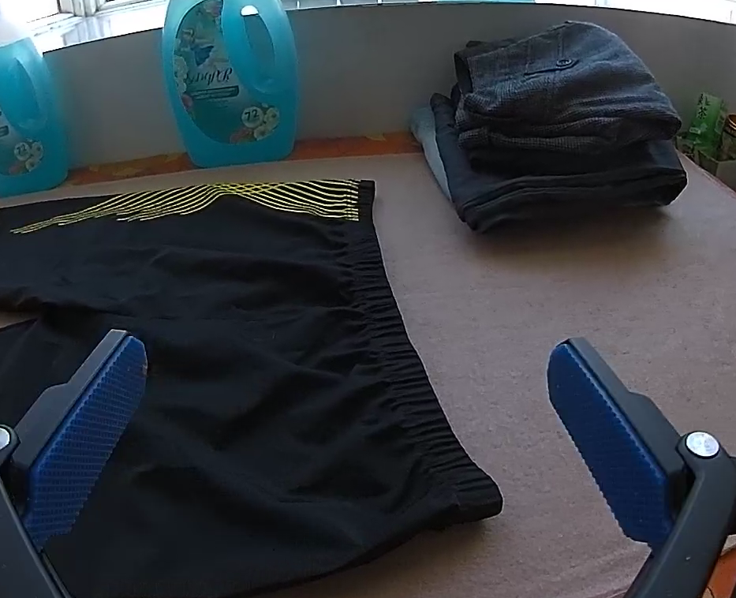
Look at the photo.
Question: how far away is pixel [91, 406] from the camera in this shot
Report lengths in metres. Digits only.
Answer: 0.08

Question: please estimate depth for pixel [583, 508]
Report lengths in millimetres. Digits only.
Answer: 222

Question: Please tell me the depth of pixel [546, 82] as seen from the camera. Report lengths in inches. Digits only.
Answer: 16

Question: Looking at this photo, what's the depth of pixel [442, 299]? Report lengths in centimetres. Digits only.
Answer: 36

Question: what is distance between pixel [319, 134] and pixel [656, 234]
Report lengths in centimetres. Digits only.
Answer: 45

